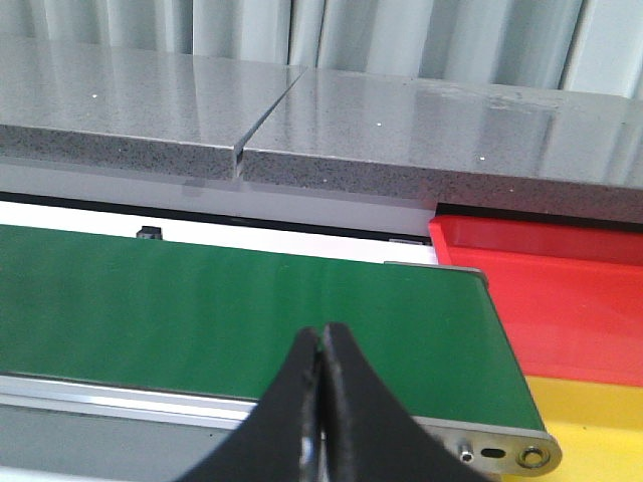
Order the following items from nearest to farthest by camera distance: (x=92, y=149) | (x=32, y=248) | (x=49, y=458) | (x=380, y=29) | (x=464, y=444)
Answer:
(x=464, y=444) → (x=49, y=458) → (x=32, y=248) → (x=92, y=149) → (x=380, y=29)

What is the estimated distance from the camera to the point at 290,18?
0.98 meters

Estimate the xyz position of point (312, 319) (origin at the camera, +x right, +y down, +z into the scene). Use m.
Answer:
(-0.007, 0.055, 0.302)

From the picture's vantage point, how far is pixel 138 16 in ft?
3.33

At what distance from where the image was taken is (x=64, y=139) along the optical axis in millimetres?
525

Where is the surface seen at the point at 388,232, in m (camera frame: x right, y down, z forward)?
(0.072, 0.002, 0.554)

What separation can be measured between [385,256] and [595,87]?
73.2 cm

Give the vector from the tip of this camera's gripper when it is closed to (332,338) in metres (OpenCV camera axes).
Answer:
(0.001, -0.009, -0.013)

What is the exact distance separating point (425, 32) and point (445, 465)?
101.6 centimetres

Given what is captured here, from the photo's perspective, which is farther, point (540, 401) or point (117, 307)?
point (540, 401)

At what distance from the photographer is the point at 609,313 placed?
450mm

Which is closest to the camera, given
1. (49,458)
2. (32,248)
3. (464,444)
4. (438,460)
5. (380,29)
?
(438,460)

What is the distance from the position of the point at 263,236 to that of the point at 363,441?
0.47m

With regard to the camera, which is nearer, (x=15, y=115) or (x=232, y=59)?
(x=15, y=115)

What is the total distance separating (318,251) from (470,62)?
2.210 feet

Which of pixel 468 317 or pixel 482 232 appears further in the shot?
pixel 482 232

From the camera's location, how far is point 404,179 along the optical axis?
0.51m

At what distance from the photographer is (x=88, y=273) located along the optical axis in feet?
1.08

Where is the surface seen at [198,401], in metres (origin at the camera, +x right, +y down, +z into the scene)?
(-0.062, 0.084, 0.243)

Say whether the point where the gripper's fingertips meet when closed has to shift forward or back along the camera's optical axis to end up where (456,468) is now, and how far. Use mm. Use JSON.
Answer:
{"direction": "back", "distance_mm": 55}

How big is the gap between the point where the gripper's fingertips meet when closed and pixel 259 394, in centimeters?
14.2

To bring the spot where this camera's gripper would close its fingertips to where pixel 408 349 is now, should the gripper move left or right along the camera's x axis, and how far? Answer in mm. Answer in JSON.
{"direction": "right", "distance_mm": 48}

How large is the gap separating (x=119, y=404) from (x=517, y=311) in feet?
1.11

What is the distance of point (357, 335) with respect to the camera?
291 mm

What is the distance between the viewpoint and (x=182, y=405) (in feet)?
0.80

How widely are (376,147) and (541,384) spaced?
30.6 cm

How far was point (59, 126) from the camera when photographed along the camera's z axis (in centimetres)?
53.0
